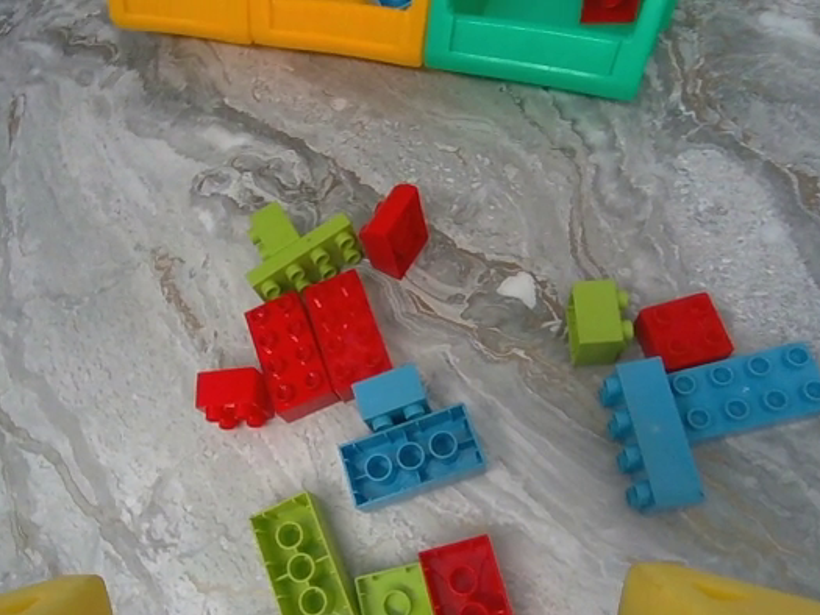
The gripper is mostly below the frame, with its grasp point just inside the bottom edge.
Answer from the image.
Which way and how far, horizontally and vertically, to line the fingers up with the small red lego located at (395,234) in millimeters? Return JSON. Count right and down as positive.

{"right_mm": 19, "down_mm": -2}

Give me the depth of the lime green lego located at (313,587). Report lengths in millimeters. Return JSON.

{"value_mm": 274}

Left or right: where is the lime green lego located at (313,587) relative to the jaws? Return JSON.

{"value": "left"}

If the hand keeps moving straight where it points, how far until the fingertips are level with the small red lego located at (395,234) in millimeters? Return JSON.

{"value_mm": 239}

